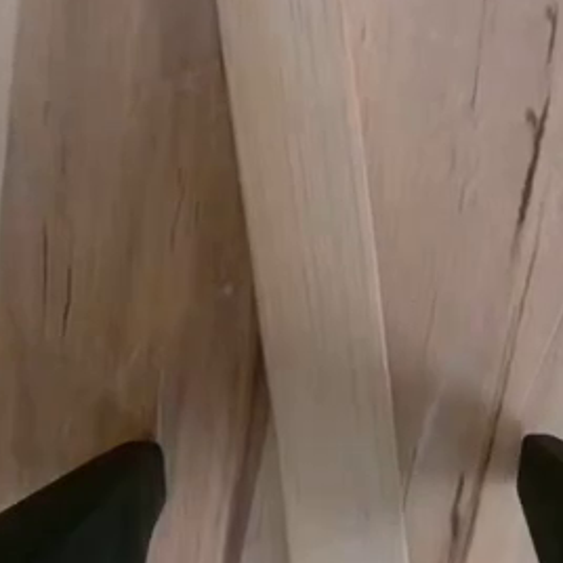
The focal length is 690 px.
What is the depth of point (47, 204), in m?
0.093
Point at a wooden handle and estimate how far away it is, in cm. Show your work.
Location: (311, 366)
Endpoints: (263, 350), (386, 337)
Size in the image = √((386 - 263)² + (350 - 337)²) = 124 px
Real size ≈ 1.8 cm
Distance from the camera = focal length · real size / size in the image = 690 · 1.8 / 124 = 10.0 cm
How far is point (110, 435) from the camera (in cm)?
10.4
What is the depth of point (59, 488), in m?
0.085
